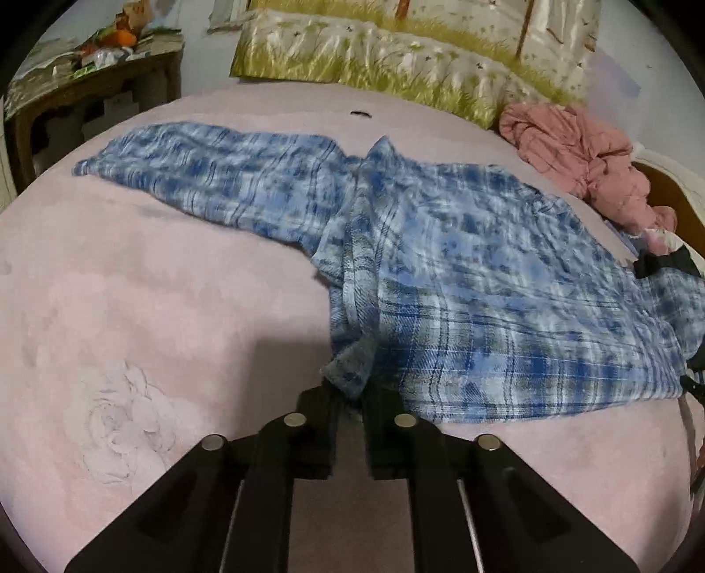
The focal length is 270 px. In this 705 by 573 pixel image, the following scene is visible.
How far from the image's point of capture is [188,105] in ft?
1.596

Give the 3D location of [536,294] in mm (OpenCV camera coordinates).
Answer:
(161, -2, 197)

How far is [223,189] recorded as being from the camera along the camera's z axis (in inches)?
7.91

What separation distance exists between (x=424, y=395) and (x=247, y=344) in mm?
92

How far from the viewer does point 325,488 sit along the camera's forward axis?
94 millimetres

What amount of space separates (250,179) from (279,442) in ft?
0.701

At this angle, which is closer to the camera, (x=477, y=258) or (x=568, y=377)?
(x=568, y=377)

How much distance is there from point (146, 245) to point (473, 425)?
242mm

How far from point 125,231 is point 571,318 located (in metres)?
0.402

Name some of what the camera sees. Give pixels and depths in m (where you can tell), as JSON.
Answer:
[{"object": "pink bed", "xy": [153, 309], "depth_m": 0.128}, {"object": "cluttered wooden side table", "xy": [87, 88]}, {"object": "crumpled pink garment", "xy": [581, 150]}]

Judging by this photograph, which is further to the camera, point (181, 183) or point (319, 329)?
point (181, 183)

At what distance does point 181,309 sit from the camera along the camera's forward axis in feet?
0.438

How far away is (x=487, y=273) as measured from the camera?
197 mm

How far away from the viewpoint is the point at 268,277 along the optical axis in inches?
6.38

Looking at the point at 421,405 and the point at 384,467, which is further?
the point at 421,405

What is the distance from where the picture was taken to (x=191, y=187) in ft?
0.652

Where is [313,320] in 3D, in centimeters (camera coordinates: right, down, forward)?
(-2.1, 1.3, 14.8)

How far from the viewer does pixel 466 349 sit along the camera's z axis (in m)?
0.143
